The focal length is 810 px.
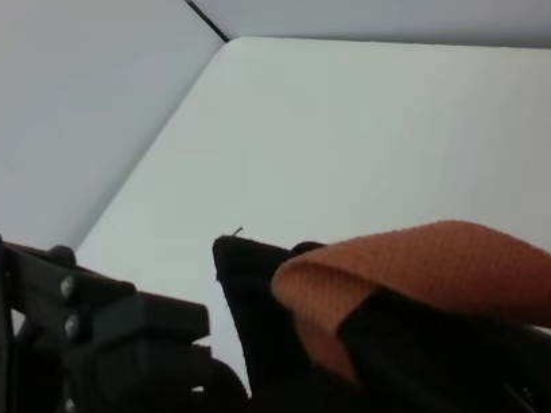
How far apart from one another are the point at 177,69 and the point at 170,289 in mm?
260

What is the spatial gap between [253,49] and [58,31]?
0.575 ft

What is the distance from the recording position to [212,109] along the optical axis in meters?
0.727

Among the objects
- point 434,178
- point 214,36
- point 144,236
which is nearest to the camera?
point 434,178

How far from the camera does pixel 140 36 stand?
75.1cm

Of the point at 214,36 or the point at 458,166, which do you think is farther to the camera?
the point at 214,36

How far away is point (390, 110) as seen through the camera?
0.572m

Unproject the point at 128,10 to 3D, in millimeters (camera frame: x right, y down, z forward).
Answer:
(-135, -181, 739)

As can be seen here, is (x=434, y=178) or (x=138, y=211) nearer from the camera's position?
(x=434, y=178)

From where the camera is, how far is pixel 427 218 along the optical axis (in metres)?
0.491

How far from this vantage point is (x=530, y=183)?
18.08 inches

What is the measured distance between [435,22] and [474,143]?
0.116 m

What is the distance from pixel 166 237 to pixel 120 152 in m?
0.141

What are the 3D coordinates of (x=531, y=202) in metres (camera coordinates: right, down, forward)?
(0.139, -0.002, 0.451)

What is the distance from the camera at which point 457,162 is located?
503mm

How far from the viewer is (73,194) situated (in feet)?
2.423

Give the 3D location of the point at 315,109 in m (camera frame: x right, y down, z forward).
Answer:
(0.031, -0.075, 0.627)

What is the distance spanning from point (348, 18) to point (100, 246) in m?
0.287

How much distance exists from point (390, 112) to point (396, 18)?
7.7 centimetres

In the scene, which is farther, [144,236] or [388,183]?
[144,236]

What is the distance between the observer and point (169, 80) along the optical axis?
2.542ft

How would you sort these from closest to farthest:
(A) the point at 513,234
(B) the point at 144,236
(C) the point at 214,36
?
(A) the point at 513,234
(B) the point at 144,236
(C) the point at 214,36

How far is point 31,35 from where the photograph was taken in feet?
2.265
